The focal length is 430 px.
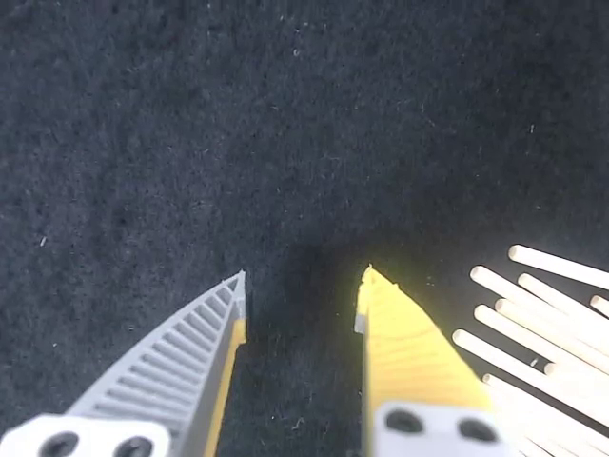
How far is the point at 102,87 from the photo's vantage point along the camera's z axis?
134 mm

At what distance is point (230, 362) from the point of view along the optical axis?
0.11 m

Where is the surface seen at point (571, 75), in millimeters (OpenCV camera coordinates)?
(89, -47, 139)

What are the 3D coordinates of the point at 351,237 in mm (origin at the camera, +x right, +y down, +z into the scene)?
(19, 5, 143)

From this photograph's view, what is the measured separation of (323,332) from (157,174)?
7.5 centimetres

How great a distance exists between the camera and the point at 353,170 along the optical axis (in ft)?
0.46

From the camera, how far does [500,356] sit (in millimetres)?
150

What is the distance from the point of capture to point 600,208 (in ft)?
0.47

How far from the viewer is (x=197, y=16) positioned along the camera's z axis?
0.13 m

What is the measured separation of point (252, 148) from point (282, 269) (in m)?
0.04

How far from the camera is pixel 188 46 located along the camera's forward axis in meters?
0.13

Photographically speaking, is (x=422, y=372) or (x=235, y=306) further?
(x=235, y=306)

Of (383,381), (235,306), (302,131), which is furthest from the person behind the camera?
(302,131)

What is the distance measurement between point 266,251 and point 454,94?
7.8 cm

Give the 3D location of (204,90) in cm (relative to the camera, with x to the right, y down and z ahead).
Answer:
(-2.8, -4.1, 13.5)

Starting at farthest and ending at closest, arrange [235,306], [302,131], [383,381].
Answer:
[302,131]
[235,306]
[383,381]

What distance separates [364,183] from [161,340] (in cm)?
7.8

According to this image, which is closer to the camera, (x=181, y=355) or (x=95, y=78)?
(x=181, y=355)

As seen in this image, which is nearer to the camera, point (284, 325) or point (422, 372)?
point (422, 372)

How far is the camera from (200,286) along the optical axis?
0.14 meters

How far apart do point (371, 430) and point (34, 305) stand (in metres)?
0.12

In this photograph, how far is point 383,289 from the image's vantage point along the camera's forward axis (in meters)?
0.12
